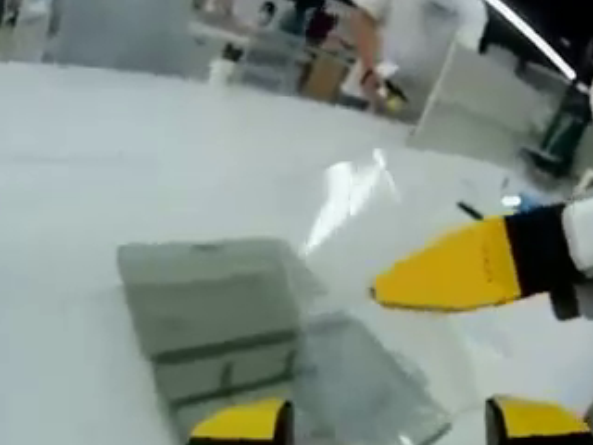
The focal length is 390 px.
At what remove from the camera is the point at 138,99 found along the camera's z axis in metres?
0.784

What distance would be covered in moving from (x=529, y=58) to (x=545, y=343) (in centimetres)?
499.9

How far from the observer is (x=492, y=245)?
0.352 ft

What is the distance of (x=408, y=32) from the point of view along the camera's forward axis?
4.646 ft

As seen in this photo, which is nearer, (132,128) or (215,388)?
(215,388)

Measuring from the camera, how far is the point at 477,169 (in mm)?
1230

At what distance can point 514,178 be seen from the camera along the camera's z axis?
4.277 feet

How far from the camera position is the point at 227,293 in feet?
1.027

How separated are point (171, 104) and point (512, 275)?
2.755 feet

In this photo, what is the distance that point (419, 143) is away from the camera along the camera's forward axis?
118.9cm

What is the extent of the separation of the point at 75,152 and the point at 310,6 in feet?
12.257

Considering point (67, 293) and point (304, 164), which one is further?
point (304, 164)

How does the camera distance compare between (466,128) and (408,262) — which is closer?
(408,262)

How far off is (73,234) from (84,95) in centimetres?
50.7

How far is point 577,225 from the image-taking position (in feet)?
0.299

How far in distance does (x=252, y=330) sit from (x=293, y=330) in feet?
0.100

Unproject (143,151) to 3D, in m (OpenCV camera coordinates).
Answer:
(-0.237, -0.107, 0.565)

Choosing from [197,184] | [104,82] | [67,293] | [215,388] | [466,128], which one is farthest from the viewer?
[466,128]

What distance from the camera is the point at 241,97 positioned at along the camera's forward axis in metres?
1.072

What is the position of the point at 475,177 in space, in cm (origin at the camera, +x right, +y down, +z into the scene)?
(55.0, -14.6, 112.8)

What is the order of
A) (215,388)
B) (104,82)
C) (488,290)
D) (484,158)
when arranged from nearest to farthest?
(488,290) < (215,388) < (104,82) < (484,158)

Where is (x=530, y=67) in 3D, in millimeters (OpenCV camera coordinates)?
(2878, -2032, 4086)

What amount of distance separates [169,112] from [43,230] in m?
0.487
